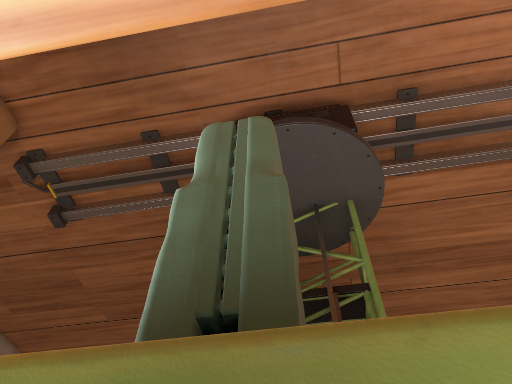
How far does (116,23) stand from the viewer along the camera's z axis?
0.34 metres

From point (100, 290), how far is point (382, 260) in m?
1.27

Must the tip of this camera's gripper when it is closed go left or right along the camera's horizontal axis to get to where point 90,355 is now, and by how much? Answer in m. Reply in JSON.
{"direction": "left", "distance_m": 0.017}

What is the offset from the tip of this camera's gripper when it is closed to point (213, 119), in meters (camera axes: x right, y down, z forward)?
(-0.133, -0.209, 1.140)

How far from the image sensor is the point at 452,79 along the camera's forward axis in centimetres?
119.4

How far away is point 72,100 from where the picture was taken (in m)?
1.25

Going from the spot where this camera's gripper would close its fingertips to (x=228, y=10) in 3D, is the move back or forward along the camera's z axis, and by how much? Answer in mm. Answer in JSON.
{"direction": "forward", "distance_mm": 188}

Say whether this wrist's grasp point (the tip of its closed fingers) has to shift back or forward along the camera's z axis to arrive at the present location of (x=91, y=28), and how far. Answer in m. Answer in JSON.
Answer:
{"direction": "forward", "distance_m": 0.197}

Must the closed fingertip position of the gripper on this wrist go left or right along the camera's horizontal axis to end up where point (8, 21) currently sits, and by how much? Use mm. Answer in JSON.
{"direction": "left", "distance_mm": 206}

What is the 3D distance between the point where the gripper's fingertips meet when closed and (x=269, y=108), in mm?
1140

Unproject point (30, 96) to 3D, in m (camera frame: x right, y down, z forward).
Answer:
(-0.704, -0.298, 1.240)

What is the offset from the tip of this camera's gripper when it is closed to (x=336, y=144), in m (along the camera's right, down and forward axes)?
(0.214, -0.098, 0.892)

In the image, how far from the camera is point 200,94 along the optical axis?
1231 millimetres

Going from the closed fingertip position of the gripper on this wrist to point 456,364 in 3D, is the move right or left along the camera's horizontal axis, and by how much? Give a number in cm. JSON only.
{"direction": "right", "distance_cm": 2.5}

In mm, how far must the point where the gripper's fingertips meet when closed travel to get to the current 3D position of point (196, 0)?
229

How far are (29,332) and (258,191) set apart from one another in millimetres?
2393

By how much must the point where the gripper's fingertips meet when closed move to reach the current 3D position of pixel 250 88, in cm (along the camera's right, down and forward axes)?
(-1.3, -29.2, 107.3)

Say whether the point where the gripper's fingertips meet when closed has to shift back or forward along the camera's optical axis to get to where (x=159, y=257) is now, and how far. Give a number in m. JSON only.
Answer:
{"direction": "back", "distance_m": 0.063}

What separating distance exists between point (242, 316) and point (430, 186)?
4.981 feet

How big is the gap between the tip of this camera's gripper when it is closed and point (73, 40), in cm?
27.9
